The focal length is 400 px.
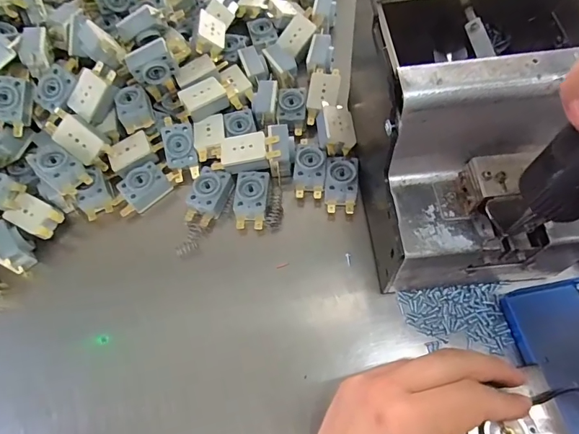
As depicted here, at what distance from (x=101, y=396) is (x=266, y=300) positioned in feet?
0.43

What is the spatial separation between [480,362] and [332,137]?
0.639ft

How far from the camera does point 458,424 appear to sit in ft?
0.63

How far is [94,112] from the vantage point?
1.149ft

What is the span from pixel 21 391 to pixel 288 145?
0.27 meters

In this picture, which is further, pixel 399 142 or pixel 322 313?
pixel 322 313

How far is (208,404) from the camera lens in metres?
0.28

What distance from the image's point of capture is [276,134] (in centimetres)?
34.1

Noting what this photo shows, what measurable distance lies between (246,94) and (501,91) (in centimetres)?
23.4

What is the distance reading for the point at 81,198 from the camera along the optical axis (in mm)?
337

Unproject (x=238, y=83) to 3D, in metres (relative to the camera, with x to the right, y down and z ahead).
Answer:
(-0.048, -0.124, 0.376)

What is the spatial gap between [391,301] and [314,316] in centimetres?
5.7

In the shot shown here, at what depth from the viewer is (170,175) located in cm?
35.3

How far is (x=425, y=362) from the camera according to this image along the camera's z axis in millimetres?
218

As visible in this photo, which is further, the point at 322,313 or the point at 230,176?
the point at 230,176

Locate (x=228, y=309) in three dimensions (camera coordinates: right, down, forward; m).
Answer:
(-0.047, 0.071, 0.308)

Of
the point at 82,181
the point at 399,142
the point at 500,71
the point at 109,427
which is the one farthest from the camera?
the point at 82,181

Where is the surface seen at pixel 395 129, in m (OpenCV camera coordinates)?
(0.057, -0.047, 0.218)

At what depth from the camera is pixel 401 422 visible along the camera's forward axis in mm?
188

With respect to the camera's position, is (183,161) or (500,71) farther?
(183,161)

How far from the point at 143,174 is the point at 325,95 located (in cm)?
17.4

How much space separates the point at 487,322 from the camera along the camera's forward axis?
0.927 ft

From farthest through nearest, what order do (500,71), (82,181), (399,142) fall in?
(82,181) > (399,142) > (500,71)
